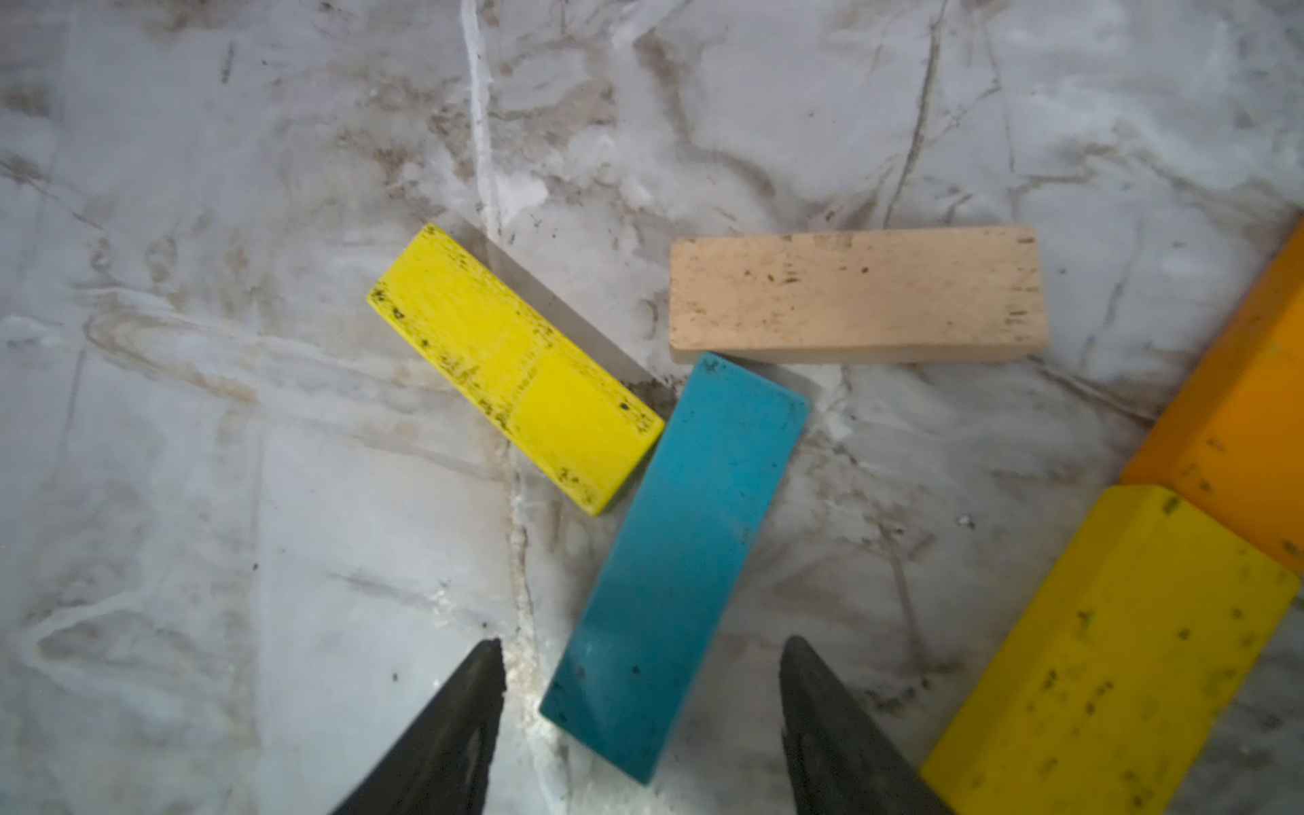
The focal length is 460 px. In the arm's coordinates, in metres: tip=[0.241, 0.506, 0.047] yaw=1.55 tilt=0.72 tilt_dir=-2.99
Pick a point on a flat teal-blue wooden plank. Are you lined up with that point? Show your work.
Flat teal-blue wooden plank: pixel (682, 537)
Where the gripper would land if lowered vertically: (652, 652)
Offset right in the image ≈ 0.008 m
Offset up in the image ≈ 0.023 m
Image right, in the arm's axes = (cos(yaw), sin(yaw)) = (cos(1.55), sin(1.55)) = (0.021, 1.000)
Image up, in the arm's axes = (-sin(yaw), cos(yaw)) = (-1.000, 0.021)
Move = offset right × image right + offset up × image up = 0.008 × (0.021, 1.000) + 0.023 × (-1.000, 0.021) = (-0.023, 0.008) m
New position = tip + move = (0.241, 0.506) + (-0.023, 0.008) = (0.218, 0.514) m
Length of the move = √((-0.023)² + 0.008²) = 0.024 m
Lined up (within 0.02 m)? 0.024 ≥ 0.02, so no
